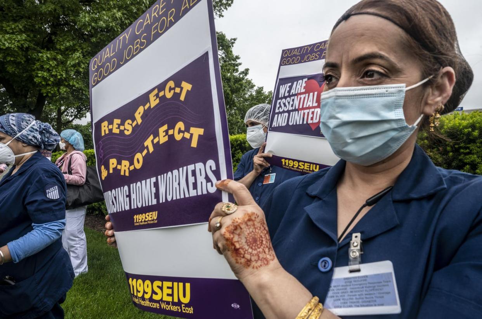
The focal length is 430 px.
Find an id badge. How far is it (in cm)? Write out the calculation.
Location: (364, 291)
Edges: (326, 296), (396, 286)
Span in pixels = sqrt((396 - 326)**2 + (296 - 286)**2) = 71 px
Real span ~ 8.4 cm
Depth = focal length * real span / span in pixels = 430 * 8.4 / 71 = 50.9 cm
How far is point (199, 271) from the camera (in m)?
0.66
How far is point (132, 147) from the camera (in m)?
0.77
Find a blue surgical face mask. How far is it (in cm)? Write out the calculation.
Location: (366, 122)
Edges: (321, 129), (422, 115)
Span in pixels = sqrt((422 - 321)**2 + (129 - 115)**2) = 102 px
Real span ~ 14.4 cm
Depth = focal length * real span / span in pixels = 430 * 14.4 / 102 = 60.7 cm
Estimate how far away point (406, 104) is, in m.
0.59
